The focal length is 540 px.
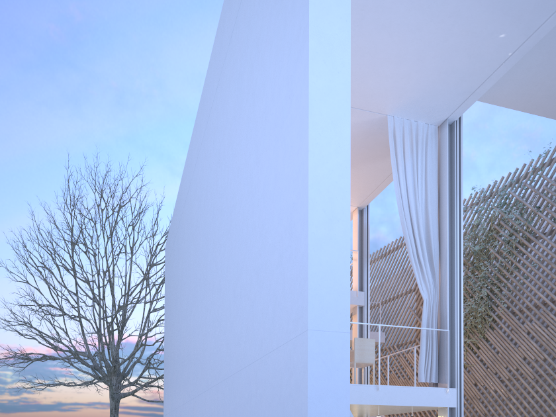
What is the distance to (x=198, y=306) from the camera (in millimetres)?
5539

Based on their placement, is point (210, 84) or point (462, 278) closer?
point (462, 278)

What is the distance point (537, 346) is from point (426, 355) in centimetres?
201

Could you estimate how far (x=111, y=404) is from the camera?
1423 centimetres

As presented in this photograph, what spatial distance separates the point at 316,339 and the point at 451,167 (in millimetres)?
3407

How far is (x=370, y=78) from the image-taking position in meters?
4.90

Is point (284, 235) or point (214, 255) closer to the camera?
point (284, 235)

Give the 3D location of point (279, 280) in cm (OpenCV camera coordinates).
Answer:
(0, 33, 276)

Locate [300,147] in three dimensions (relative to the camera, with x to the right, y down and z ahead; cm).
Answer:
(10, -24, 268)

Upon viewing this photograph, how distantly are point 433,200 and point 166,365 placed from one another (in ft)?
18.0

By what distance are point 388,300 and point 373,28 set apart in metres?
5.22

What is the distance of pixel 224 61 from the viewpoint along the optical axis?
5001 millimetres

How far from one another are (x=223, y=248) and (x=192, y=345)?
6.10 ft

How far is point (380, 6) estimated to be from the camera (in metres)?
4.28

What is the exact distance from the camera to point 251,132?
3733mm

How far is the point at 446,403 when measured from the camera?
171 inches

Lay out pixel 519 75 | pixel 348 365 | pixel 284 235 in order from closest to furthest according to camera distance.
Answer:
pixel 348 365 → pixel 284 235 → pixel 519 75

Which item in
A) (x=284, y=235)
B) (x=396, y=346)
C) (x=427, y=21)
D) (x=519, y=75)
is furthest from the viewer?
(x=396, y=346)

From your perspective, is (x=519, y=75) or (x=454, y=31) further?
(x=519, y=75)

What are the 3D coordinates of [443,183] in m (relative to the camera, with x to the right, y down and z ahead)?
(1.45, -0.20, 5.18)

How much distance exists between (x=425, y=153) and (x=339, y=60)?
9.13 ft

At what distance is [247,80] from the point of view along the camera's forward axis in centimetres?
399

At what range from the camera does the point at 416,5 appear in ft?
14.0
